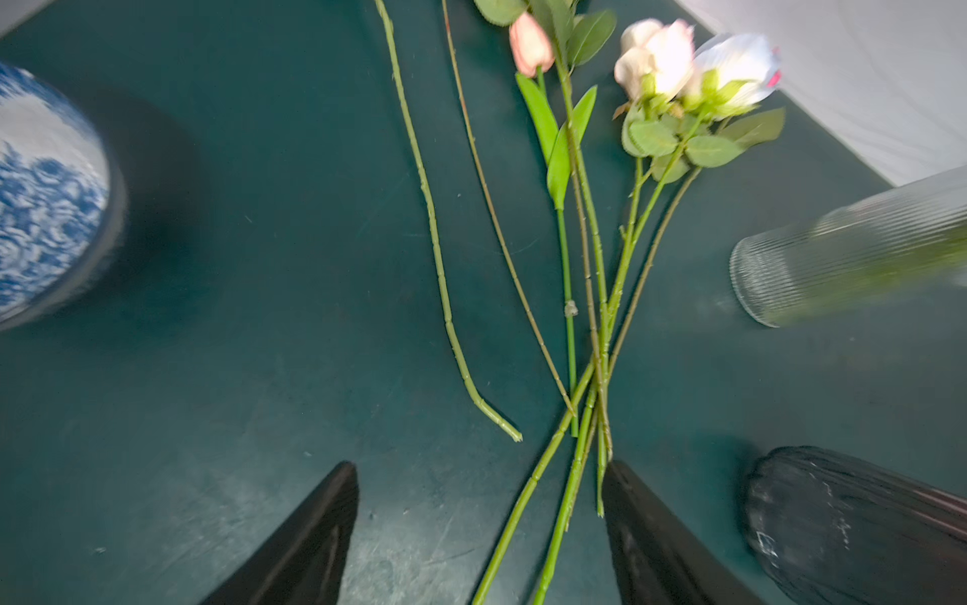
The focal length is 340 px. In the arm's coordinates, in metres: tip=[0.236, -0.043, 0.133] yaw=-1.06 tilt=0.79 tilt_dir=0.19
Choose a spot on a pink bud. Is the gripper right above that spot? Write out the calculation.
Pink bud: at (532, 49)
Spot straight below the gripper: (418, 436)
Offset right in the image ≈ 0.075 m
Offset up in the image ≈ 0.280 m
Image right, in the arm's axes = (cos(yaw), sin(yaw)) = (cos(-1.06), sin(-1.06)) = (0.489, -0.872)
Image up, in the arm's axes = (-sin(yaw), cos(yaw)) = (0.872, 0.489)
Move = offset right × image right + offset up × image up = 0.075 × (0.489, -0.872) + 0.280 × (0.872, 0.489) = (0.281, 0.072) m
New position = tip + move = (0.236, -0.043) + (0.281, 0.072) = (0.517, 0.029) m
Length of the move = √(0.281² + 0.072²) = 0.290 m
Lined up (within 0.02 m)? 0.290 ≥ 0.02, so no
